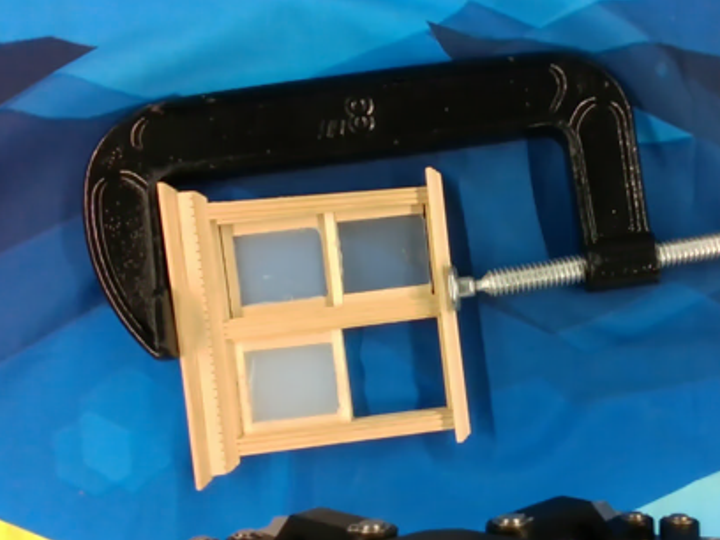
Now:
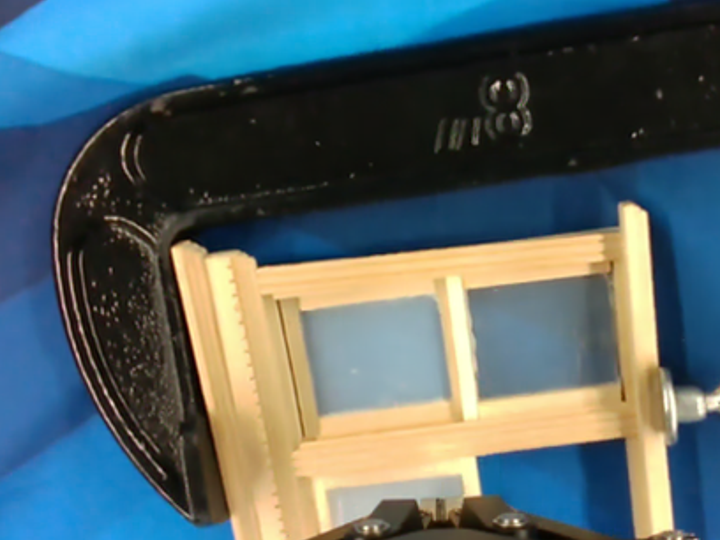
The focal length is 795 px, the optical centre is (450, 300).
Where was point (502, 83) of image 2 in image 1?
[357, 101]
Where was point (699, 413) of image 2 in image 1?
[471, 291]
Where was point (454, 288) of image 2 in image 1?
[329, 220]
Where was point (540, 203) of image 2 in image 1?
[382, 174]
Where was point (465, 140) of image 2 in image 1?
[336, 132]
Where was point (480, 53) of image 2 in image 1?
[344, 85]
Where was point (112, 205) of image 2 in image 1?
[123, 163]
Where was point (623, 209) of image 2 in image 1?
[426, 170]
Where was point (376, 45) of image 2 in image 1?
[286, 79]
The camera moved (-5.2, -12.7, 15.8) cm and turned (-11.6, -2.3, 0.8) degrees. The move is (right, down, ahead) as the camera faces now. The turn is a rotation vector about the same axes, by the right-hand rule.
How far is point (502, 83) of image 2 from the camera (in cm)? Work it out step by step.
In image 1: (357, 101)
Lens distortion: small
Corrected for the turn = (357, 101) rotated by (11.6, 2.3, -0.8) degrees = (379, -79)
Shift in y = -79 - 83 = -162 px
Pixels from centre = -79 - 300 = -379 px
Depth = (focal length * move down - pixels from centre * move ahead) / shift = (795 * (-12.7) - (-379) * 15.8) / (-162) = (-10096.5 - (-5988.2)) / (-162) = -4108.3 / (-162) = 25.4 cm
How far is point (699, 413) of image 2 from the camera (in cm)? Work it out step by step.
In image 1: (471, 291)
Lens distortion: small
Corrected for the turn = (471, 291) rotated by (11.6, 2.3, -0.8) degrees = (503, 127)
Shift in y = 127 - 413 = -286 px
Pixels from centre = 127 - 300 = -173 px
Depth = (focal length * move down - pixels from centre * move ahead) / shift = (795 * (-12.7) - (-173) * 15.8) / (-286) = (-10096.5 - (-2733.4)) / (-286) = -7363.1 / (-286) = 25.7 cm
